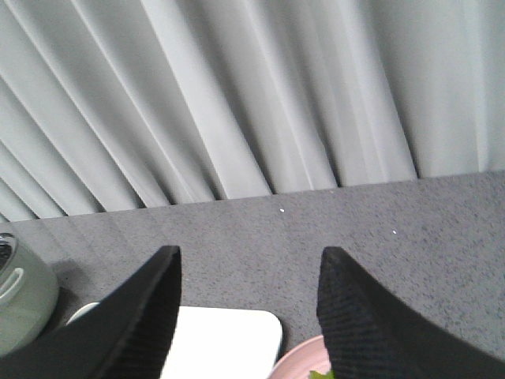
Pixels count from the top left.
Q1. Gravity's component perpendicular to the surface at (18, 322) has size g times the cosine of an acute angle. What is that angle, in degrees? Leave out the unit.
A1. 89

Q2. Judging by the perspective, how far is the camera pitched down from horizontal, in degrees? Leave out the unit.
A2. 30

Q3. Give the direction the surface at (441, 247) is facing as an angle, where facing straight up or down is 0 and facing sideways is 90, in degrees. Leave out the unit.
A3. 0

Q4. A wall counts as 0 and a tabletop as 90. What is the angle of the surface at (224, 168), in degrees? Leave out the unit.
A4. 1

